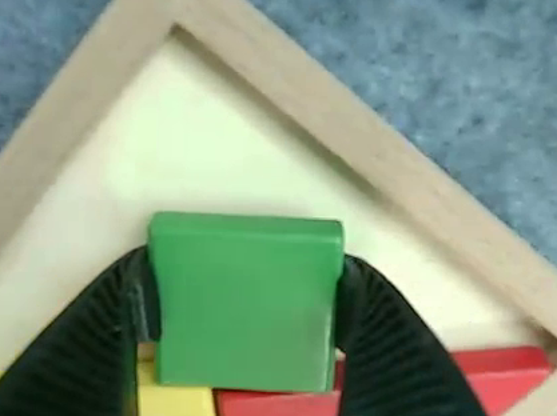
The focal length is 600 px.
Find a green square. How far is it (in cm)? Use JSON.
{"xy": [245, 283], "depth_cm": 10.8}
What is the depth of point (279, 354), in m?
0.113
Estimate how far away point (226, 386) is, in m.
0.116
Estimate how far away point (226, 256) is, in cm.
10.6
